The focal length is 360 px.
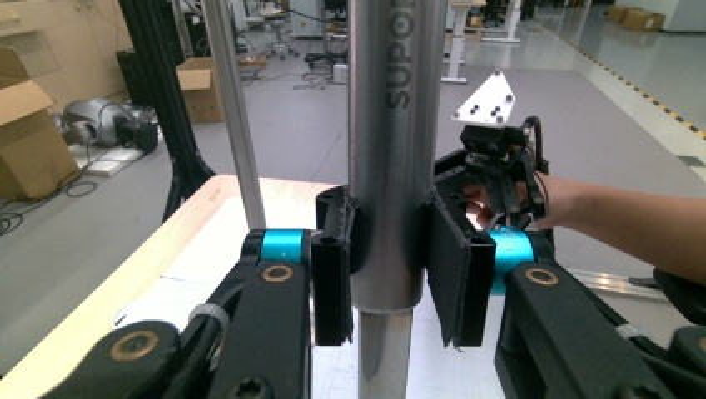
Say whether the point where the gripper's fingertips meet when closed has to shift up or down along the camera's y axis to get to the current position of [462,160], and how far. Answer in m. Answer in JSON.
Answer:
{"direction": "up", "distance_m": 0.049}

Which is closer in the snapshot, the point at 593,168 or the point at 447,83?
the point at 593,168

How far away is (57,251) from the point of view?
4.760 ft

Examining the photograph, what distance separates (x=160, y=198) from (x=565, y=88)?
3129mm

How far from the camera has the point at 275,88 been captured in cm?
305.8

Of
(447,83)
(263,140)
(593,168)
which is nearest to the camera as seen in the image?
(593,168)

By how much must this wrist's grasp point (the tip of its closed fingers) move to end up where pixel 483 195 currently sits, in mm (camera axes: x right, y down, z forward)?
(126, -12, 261)

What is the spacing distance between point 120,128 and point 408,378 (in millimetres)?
2287

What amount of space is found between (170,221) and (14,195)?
1.72 meters

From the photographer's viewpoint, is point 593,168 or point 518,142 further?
point 593,168

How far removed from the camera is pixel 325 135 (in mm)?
2291

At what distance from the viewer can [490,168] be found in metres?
0.35

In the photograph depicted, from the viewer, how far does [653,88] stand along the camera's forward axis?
3.01m

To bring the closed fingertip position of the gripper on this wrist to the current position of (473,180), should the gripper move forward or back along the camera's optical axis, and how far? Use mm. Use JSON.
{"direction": "forward", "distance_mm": 257}

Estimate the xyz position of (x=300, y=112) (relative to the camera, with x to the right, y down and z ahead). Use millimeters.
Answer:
(-379, -630, 2610)

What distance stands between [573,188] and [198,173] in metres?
1.31

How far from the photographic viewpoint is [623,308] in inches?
47.35

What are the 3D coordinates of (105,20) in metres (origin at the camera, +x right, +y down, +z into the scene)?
(-1.789, -1.295, 2.593)

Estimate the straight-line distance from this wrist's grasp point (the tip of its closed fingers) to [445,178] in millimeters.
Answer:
276

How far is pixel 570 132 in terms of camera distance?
2313mm

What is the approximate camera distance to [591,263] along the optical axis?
1363 mm

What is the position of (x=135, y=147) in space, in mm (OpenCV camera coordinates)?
(-1280, -308, 2116)

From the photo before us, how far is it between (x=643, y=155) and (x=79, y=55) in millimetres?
3607

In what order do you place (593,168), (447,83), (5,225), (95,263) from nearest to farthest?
(95,263), (5,225), (593,168), (447,83)

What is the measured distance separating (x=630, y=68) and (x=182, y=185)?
4.17 m

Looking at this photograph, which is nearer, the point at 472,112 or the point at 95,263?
the point at 472,112

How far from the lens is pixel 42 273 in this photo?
1350mm
